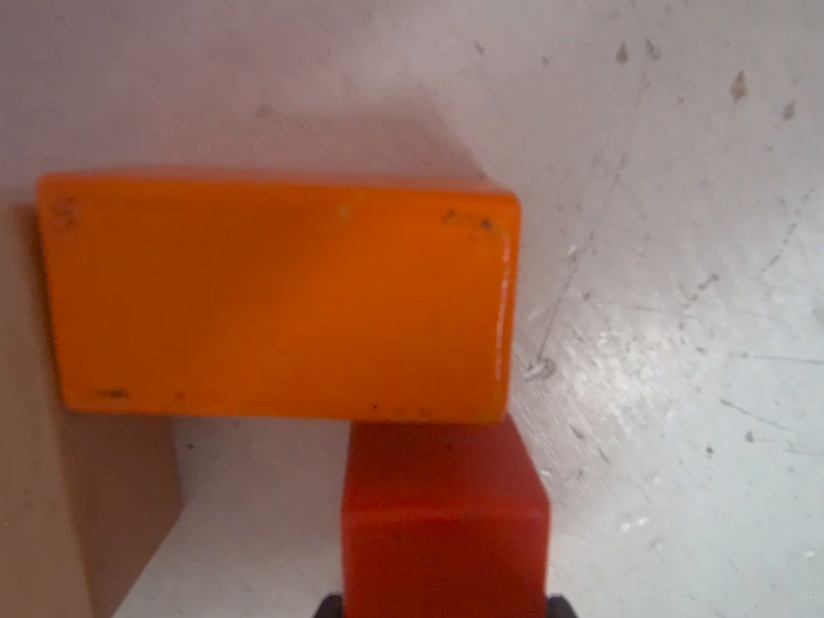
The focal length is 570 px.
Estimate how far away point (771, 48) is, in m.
0.094
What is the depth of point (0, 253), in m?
0.071
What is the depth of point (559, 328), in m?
0.105
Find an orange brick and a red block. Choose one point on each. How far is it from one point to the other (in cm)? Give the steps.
Orange brick: at (279, 298), depth ≈ 7.3 cm
Red block: at (441, 511), depth ≈ 7.5 cm
Offset in the image plane ≈ 3.3 cm
Depth offset = 7.5 - 7.3 = 0.2 cm
Distance = √(offset in the image plane² + depth offset²) = √(3.3² + 0.2²) = 3.3 cm
